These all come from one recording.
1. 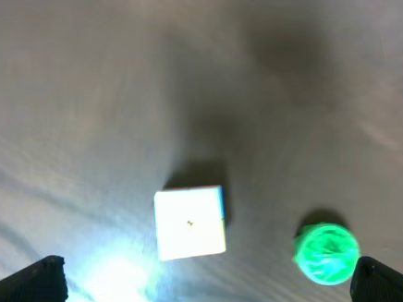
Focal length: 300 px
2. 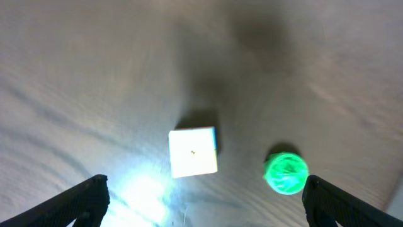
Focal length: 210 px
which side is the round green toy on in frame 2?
right

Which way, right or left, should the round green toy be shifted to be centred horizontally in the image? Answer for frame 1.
left

